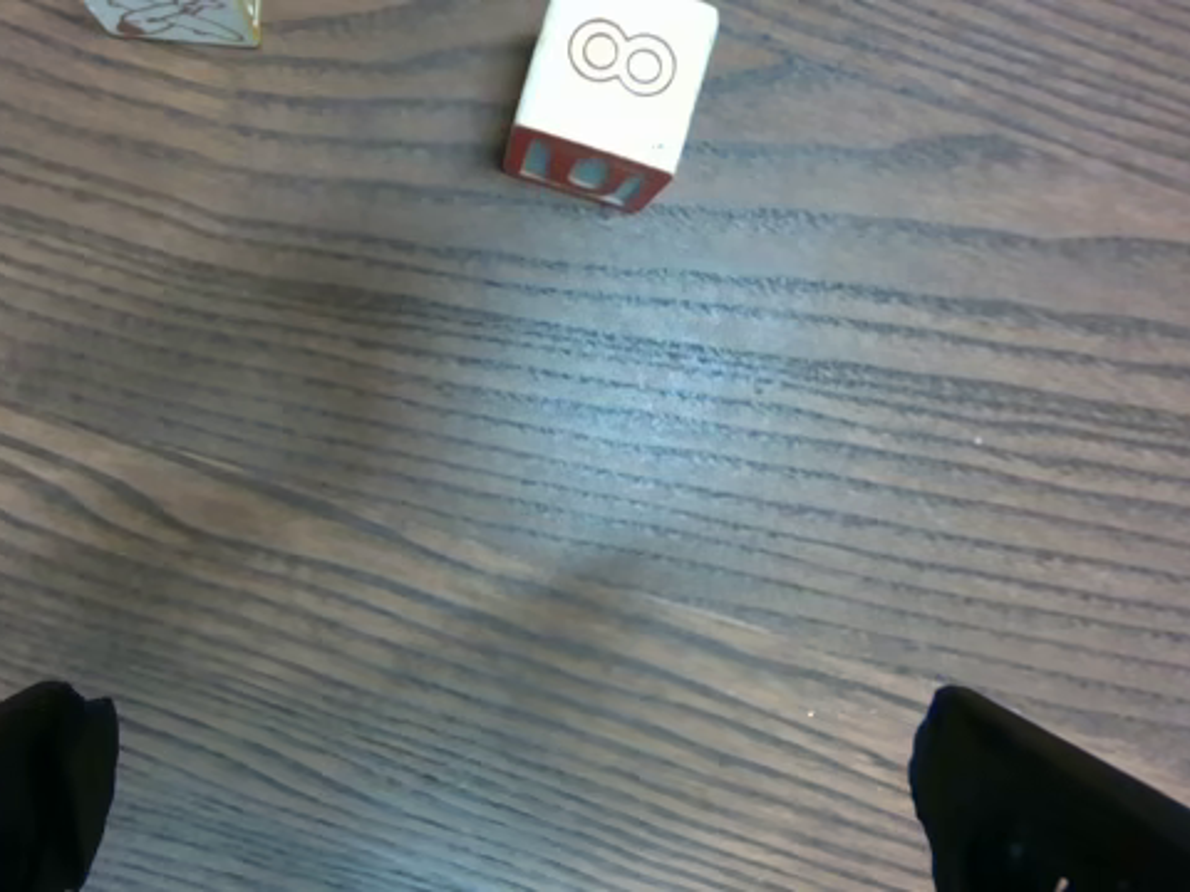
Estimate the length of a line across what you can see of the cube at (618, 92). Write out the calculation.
Actual span ≈ 2.8 cm
Edges: (532, 67), (689, 114)
Span in the image = √((689 − 532)² + (114 − 67)²) = 164 px
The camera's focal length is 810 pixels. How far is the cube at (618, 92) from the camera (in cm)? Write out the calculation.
Depth = focal length × actual span ÷ span in the image = 810 × 2.8 ÷ 164 = 13.8 cm
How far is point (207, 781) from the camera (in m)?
0.171
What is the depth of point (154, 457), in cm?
16.8
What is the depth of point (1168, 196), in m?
0.177
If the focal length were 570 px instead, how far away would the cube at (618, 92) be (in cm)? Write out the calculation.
Depth = focal length × actual span ÷ span in the image = 570 × 2.8 ÷ 164 = 9.7 cm
